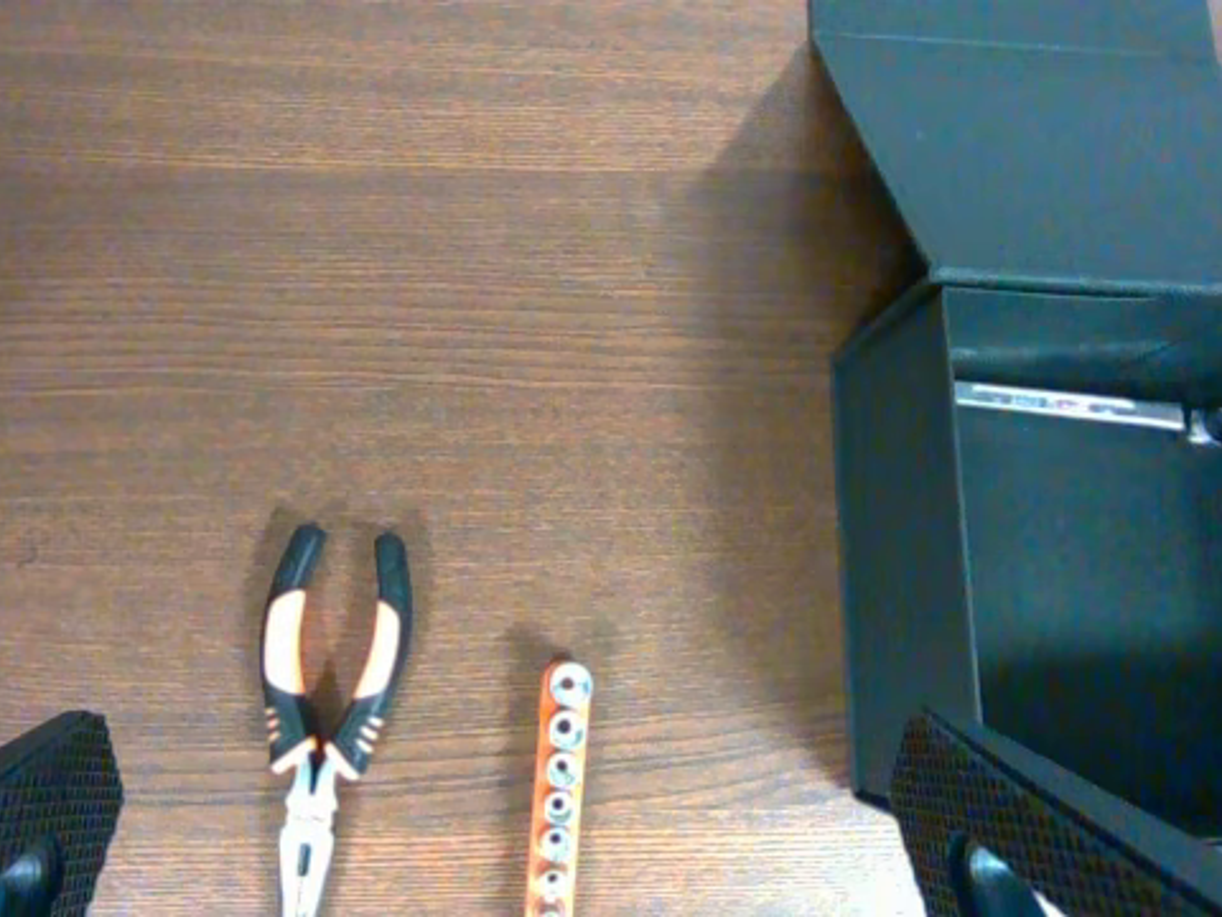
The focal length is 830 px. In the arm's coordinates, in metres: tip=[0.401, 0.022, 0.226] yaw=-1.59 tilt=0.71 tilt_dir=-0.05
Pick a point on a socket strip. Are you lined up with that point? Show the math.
Socket strip: pixel (568, 683)
Going straight down, the gripper lands at: (491, 694)
Gap right in the picture ≈ 0.029 m
Gap up in the picture ≈ 0.005 m
Picture right, in the arm's axes = (cos(yaw), sin(yaw)) = (cos(-1.59), sin(-1.59)) = (-0.019, -1.000)
Picture up, in the arm's axes = (-sin(yaw), cos(yaw)) = (1.000, -0.019)
Move = gap right × picture right + gap up × picture up = 0.029 × (-0.019, -1.000) + 0.005 × (1.000, -0.019) = (0.004, -0.029) m
Target = tip + move = (0.401, 0.022) + (0.004, -0.029) = (0.405, -0.007) m
Distance to move = √(0.004² + (-0.029)²) = 0.029 m
Lined up (within 0.02 m)? 0.029 ≥ 0.02, so no
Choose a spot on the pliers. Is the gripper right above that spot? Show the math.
Pliers: pixel (324, 760)
Going straight down, the gripper lands at: (491, 694)
Gap right in the picture ≈ -0.061 m
Gap up in the picture ≈ -0.023 m
Picture right, in the arm's axes = (cos(yaw), sin(yaw)) = (cos(-1.59), sin(-1.59)) = (-0.019, -1.000)
Picture up, in the arm's axes = (-sin(yaw), cos(yaw)) = (1.000, -0.019)
Move = gap right × picture right + gap up × picture up = -0.061 × (-0.019, -1.000) + (-0.023) × (1.000, -0.019) = (-0.022, 0.061) m
Target = tip + move = (0.401, 0.022) + (-0.022, 0.061) = (0.379, 0.083) m
Distance to move = √((-0.022)² + 0.061²) = 0.065 m
Lined up (within 0.02 m)? 0.065 ≥ 0.02, so no
